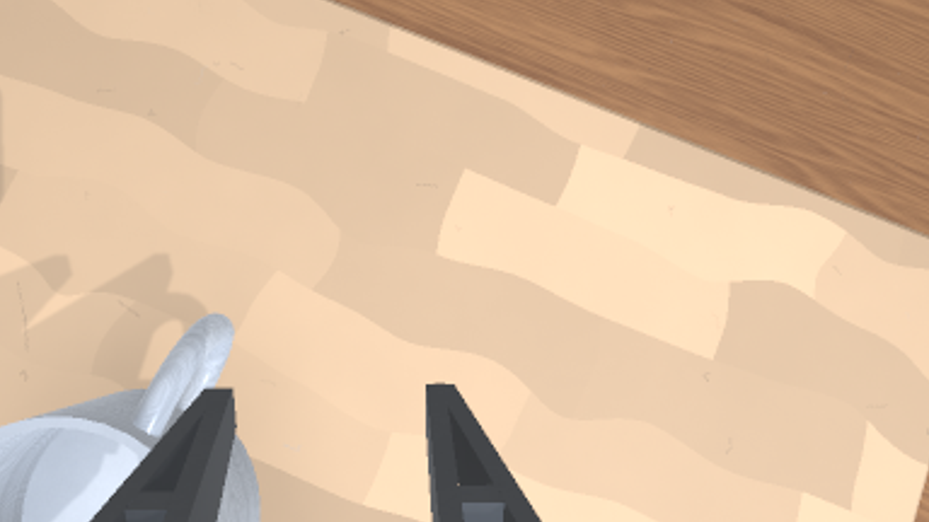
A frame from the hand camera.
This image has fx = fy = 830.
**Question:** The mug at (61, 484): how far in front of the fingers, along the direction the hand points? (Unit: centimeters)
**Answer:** 14.0 cm more.

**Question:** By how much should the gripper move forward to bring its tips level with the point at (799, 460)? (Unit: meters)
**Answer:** Still 0.142 m.

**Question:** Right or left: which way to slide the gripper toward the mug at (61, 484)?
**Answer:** From what I can see, left.

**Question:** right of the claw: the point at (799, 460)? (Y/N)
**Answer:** Y

